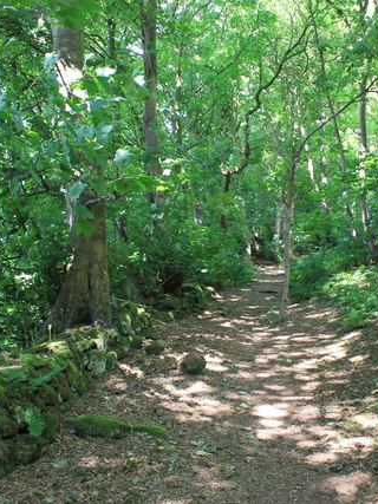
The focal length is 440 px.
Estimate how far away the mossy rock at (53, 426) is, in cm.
394.0
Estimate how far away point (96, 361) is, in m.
5.78
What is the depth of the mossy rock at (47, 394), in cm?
429.7
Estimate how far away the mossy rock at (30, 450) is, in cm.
356.8
